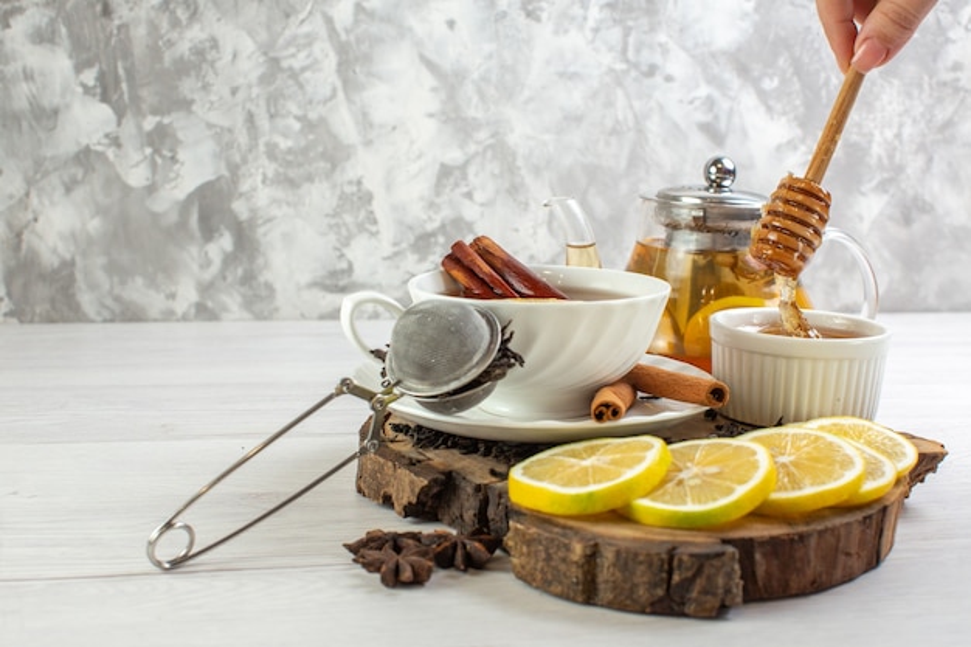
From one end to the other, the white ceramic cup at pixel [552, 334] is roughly 12.6 centimeters.
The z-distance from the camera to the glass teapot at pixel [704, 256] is 82.3 centimeters.
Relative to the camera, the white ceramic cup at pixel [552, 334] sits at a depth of 69.5 centimeters.
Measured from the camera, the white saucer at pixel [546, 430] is 68.2 centimeters away.
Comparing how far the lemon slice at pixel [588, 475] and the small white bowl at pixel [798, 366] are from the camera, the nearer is the lemon slice.
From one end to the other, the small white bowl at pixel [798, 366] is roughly 7.3 centimeters.
